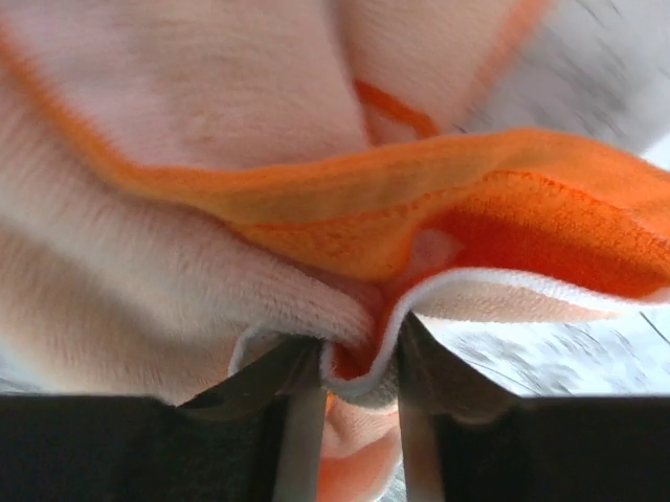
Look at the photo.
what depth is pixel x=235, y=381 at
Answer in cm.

Around 8.7 centimetres

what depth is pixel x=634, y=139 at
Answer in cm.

Around 12.5 centimetres

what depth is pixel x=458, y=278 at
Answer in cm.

Around 12.5 centimetres

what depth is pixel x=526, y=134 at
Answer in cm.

Around 11.2 centimetres

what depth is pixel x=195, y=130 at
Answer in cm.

Around 11.6 centimetres

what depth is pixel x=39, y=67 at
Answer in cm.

Around 10.8 centimetres

